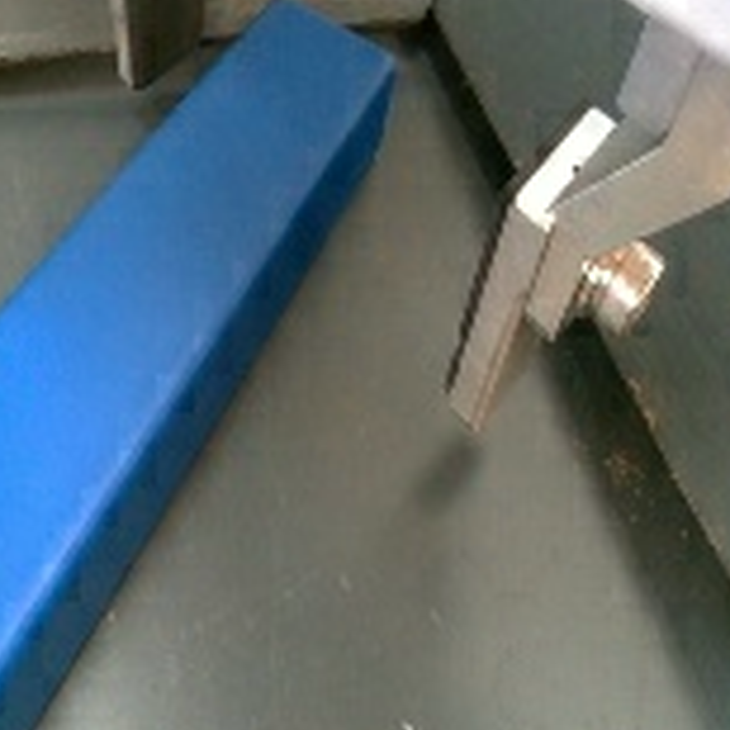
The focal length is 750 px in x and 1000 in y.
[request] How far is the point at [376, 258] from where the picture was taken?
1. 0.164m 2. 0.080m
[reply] 1.
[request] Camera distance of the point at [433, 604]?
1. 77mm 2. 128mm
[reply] 2.
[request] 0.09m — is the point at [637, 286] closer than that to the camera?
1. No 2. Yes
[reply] 1.
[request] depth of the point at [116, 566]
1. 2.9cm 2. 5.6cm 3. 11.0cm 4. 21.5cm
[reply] 3.
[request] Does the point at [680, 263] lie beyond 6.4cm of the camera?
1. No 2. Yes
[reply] 2.
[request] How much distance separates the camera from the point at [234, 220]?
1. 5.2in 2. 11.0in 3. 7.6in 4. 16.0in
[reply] 1.
